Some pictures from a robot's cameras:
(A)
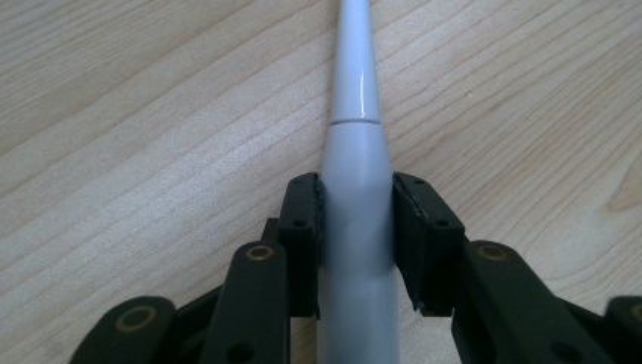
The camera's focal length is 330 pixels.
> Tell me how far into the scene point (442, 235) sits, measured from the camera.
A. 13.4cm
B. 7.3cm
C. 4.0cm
B.
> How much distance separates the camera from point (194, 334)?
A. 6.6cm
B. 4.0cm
A.
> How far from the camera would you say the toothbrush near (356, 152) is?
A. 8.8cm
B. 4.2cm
A.
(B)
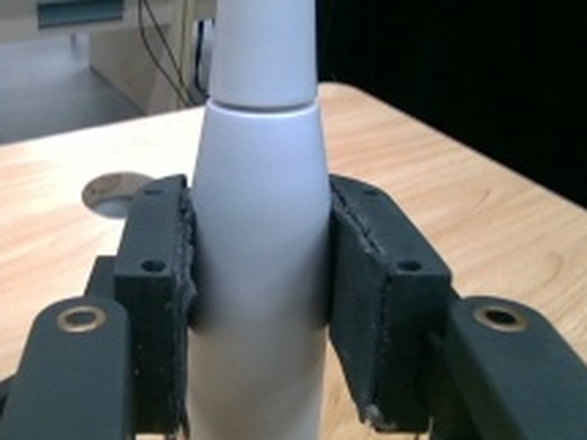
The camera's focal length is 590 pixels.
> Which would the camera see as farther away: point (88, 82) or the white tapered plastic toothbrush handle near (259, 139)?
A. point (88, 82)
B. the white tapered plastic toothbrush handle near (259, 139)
A.
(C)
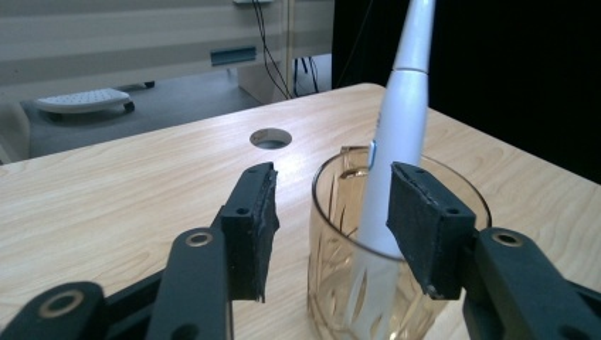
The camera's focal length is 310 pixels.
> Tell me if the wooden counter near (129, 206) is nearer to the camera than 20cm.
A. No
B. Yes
A.
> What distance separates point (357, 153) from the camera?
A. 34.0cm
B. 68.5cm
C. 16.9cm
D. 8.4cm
C.
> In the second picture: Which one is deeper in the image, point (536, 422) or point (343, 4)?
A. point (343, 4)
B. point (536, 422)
A.
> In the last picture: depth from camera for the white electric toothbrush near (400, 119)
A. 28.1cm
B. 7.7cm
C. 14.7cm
C.
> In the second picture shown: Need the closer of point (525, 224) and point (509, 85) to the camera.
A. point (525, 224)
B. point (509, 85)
A.
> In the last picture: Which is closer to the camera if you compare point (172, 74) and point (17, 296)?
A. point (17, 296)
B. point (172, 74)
A.
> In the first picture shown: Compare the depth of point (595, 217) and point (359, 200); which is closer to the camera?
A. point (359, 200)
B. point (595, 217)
A.
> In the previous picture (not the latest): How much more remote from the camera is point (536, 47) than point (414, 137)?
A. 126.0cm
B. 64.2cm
B.
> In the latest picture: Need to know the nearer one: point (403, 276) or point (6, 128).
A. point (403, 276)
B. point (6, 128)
A.
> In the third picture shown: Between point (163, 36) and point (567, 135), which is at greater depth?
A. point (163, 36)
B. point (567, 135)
A.
